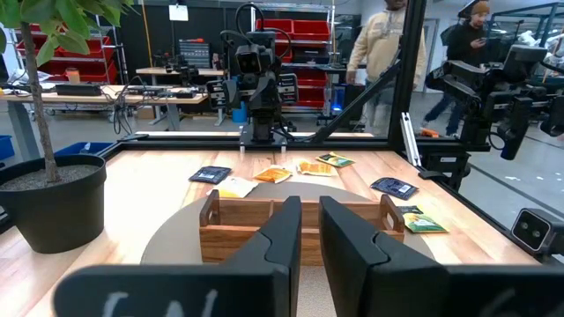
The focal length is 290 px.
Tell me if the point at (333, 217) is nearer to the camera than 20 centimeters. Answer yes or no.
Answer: yes
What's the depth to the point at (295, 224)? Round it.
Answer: about 8 centimeters
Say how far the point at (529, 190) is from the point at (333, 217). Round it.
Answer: about 325 centimeters
